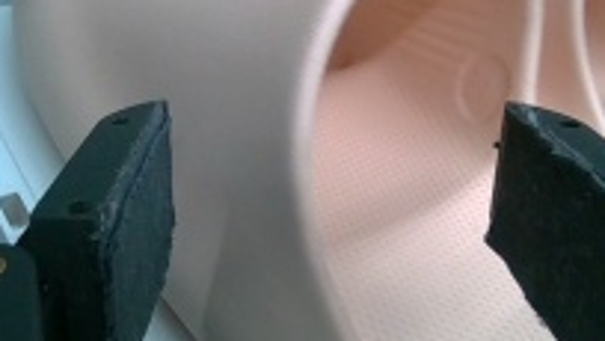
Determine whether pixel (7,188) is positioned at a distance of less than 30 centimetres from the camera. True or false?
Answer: true
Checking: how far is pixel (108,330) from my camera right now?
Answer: 7.1 centimetres
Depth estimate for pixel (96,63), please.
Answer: 13.8 centimetres
